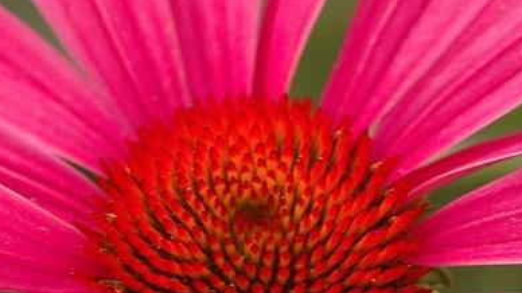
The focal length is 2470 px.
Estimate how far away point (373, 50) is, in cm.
22.5
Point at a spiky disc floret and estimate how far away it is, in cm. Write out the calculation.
Position in the image: (253, 252)
Edges: (97, 237), (421, 268)
Size in pixels = sqrt((421 - 97)^2 + (268 - 237)^2) = 325 px
Physical size: about 2.9 cm
Distance from the camera = focal length * physical size / size in pixels = 2470 * 2.9 / 325 = 22.0 cm
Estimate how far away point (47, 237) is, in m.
0.224
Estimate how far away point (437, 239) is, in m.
0.221
